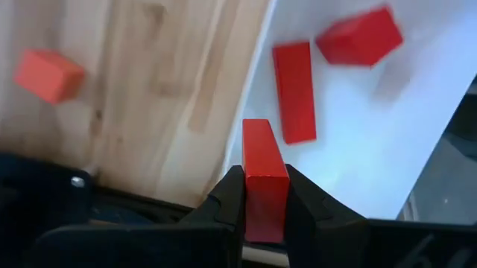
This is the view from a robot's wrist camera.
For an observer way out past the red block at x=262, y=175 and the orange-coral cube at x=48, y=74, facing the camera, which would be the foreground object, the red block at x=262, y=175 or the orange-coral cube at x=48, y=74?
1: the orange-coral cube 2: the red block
1
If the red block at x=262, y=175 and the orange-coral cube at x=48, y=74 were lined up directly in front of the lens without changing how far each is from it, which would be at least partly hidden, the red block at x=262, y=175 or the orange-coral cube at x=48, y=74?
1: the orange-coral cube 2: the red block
1
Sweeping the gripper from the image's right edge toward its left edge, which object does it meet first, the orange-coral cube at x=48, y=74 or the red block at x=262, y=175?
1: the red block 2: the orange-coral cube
1
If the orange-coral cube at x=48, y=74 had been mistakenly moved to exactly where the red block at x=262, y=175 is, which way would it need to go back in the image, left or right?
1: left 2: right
1
